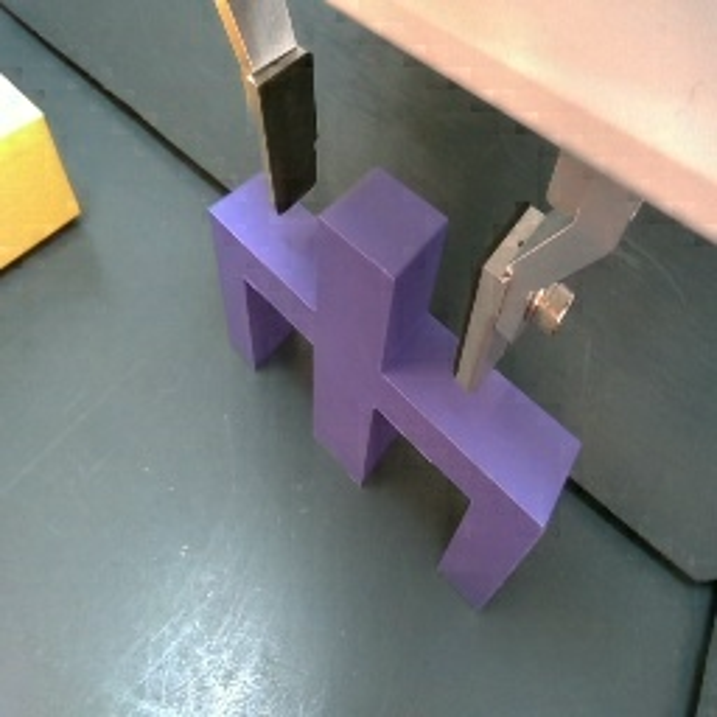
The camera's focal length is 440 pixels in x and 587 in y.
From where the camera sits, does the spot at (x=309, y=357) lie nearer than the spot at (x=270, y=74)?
no

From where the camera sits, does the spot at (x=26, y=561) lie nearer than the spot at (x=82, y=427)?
yes

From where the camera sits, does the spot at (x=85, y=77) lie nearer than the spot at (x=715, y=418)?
no

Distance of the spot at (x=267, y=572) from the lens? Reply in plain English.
Around 7.2 in.

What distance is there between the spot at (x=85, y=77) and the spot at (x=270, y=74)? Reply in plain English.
Close to 12.0 in.

